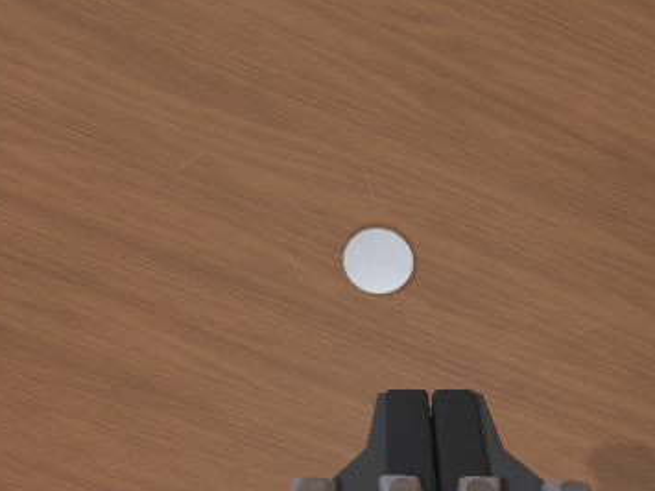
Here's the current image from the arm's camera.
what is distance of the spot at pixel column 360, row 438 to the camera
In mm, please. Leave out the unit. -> 236
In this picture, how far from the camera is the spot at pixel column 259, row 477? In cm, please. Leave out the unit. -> 25
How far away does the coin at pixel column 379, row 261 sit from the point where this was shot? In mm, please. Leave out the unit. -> 201
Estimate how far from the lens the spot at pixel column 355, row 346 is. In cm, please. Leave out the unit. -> 22
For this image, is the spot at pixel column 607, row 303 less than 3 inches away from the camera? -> no
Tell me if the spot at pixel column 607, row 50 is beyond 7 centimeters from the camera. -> yes
